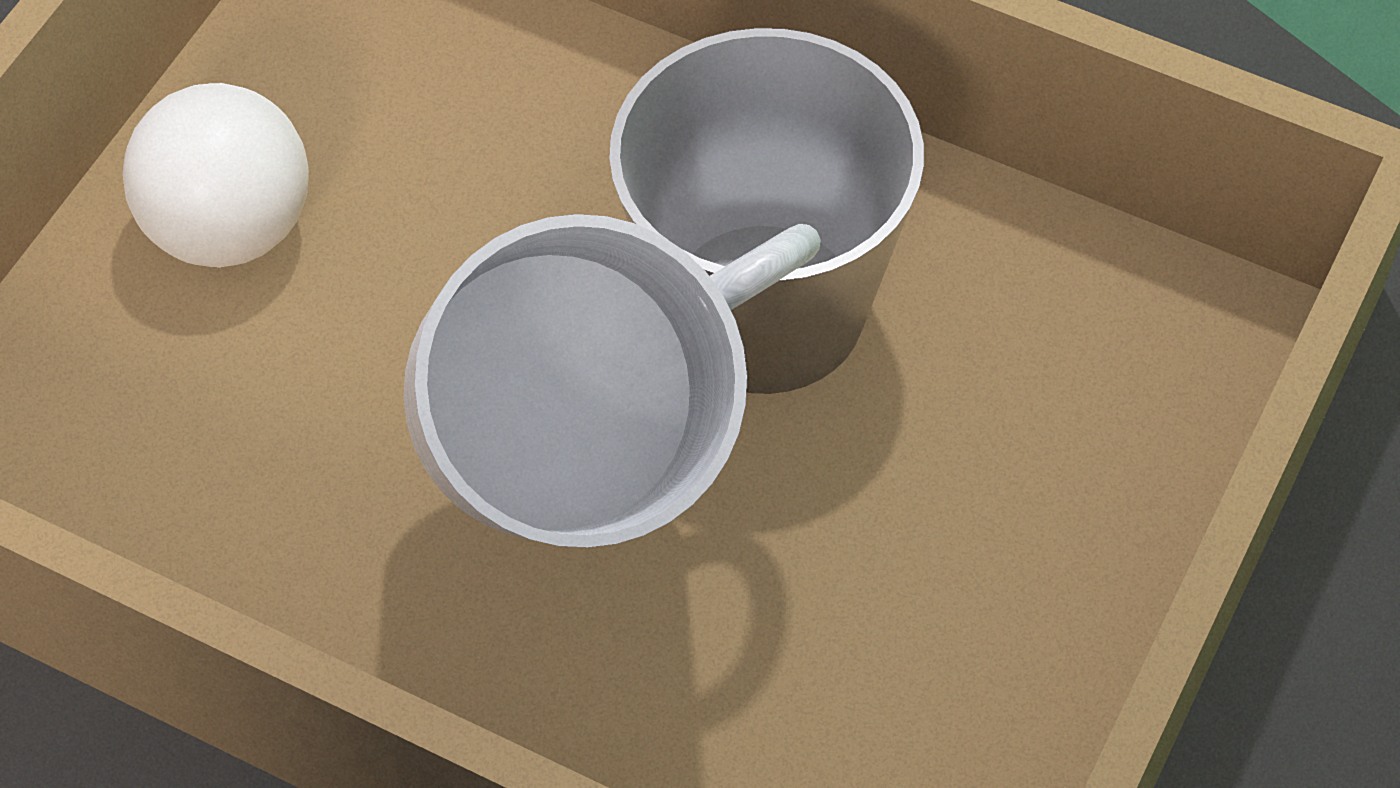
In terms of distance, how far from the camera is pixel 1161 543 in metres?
0.81

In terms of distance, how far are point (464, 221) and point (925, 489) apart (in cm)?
17.4

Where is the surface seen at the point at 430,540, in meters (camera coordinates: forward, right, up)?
(0.818, -0.080, -0.043)

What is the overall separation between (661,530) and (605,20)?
0.20 meters

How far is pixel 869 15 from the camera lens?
862 millimetres

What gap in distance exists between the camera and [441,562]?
0.81m

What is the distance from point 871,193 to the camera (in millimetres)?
833

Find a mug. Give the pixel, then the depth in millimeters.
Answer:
(585, 377), 776 millimeters

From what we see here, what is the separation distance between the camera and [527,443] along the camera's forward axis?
0.77 meters

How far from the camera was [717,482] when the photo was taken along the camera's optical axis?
0.83m

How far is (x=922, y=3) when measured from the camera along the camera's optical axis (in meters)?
0.84

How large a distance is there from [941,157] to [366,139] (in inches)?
7.35

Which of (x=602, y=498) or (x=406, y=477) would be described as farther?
(x=406, y=477)

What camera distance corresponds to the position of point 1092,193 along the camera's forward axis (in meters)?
0.88

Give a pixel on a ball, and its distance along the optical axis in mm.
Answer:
(215,175), 827 mm

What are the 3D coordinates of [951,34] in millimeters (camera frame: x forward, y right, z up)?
(850, 78, 111)

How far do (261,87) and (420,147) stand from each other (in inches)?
2.34

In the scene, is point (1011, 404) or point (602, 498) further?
point (1011, 404)

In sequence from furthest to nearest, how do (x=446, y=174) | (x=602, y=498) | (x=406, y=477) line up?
(x=446, y=174) → (x=406, y=477) → (x=602, y=498)
